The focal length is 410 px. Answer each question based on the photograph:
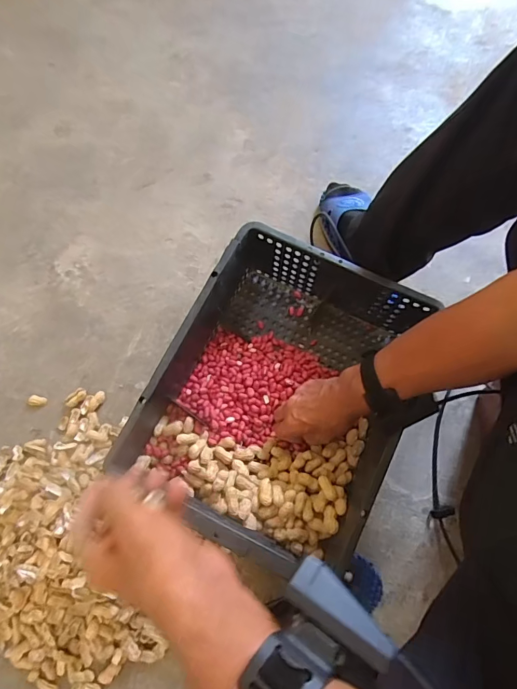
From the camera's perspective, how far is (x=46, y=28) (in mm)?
878

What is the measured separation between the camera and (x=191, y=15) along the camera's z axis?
0.889 meters

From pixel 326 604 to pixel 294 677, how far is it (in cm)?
4.6

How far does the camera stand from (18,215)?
2.475 feet

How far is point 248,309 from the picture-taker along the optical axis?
695 mm

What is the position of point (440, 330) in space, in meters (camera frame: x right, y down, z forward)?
(0.162, -0.012, 0.370)

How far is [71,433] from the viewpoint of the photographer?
24.51 inches

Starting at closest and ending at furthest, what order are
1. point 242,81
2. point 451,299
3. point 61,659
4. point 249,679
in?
point 249,679, point 61,659, point 451,299, point 242,81

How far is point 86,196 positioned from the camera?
76.6cm

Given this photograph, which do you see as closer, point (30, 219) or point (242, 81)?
point (30, 219)

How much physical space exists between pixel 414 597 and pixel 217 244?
0.632 metres

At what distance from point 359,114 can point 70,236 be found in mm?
603

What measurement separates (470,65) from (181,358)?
0.842 meters

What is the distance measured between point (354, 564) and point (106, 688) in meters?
0.368

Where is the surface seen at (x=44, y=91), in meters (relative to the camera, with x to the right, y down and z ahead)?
(-0.425, -0.502, 0.840)

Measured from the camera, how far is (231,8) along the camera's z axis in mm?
899

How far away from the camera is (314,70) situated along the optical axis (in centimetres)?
86.8

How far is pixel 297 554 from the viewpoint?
51.3 centimetres

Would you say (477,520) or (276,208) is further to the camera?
(276,208)

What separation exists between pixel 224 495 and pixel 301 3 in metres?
1.025

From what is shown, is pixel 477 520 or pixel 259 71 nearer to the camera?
pixel 477 520

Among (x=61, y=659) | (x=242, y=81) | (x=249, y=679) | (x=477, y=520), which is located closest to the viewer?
(x=249, y=679)

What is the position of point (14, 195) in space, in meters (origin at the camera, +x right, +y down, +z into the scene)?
(-0.446, -0.271, 0.762)
